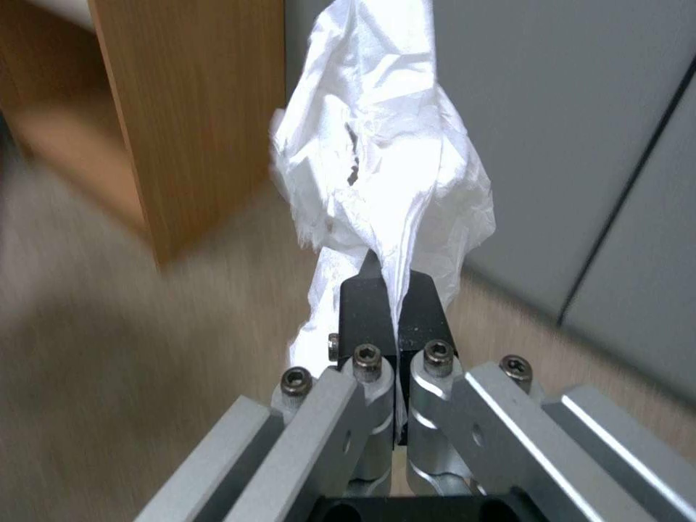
**Question:** The point at (22, 388) — depth? [cm] Round it. Use a full sentence.
**Answer:** The point at (22, 388) has a depth from the camera of 44 cm.

**Question:** At what distance from the camera does the point at (31, 46) appear? [cm] Round it. Use a full sentence.
**Answer:** Along the camera's viewing axis, the point at (31, 46) is 59 cm out.

**Question:** how far past the point at (126, 471) is the point at (76, 205), depth-wise
[cm] Round it. Use a full sentence.
**Answer:** Seen from the camera, the point at (76, 205) lies further off than the point at (126, 471) by about 23 cm.

**Question:** distance the point at (76, 205) and the point at (88, 238)
[cm] Round it. Use a full sentence.
**Answer:** As the crow flies, the point at (76, 205) to the point at (88, 238) is 7 cm.

**Question:** how far between the point at (124, 184) and the point at (31, 46)
[cm] Round it. Reply in plain English.
**Answer:** Straight-line distance, the point at (124, 184) to the point at (31, 46): 26 cm.

**Question:** Depth of the point at (88, 238) from the viewer? [cm] Round it. Use a full sentence.
**Answer:** The point at (88, 238) sits 59 cm from the camera.

